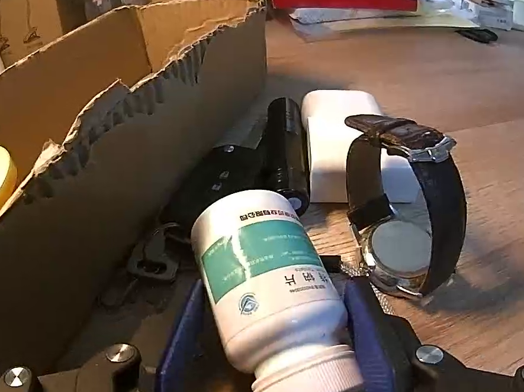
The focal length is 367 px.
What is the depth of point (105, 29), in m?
0.243
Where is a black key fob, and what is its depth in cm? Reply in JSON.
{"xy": [214, 180], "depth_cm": 17.8}
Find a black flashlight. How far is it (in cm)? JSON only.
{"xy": [288, 151], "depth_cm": 19.3}
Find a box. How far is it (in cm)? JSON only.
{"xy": [89, 168], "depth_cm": 11.7}
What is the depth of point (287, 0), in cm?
37.4
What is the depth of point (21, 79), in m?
0.188
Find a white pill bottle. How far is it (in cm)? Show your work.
Location: (267, 274)
Endpoints: (217, 328), (330, 279)
Size in pixels = sqrt((330 - 217)^2 + (328 - 279)^2) = 123 px
True size ≈ 3.8 cm
Distance = focal length * true size / size in pixels = 367 * 3.8 / 123 = 11.3 cm
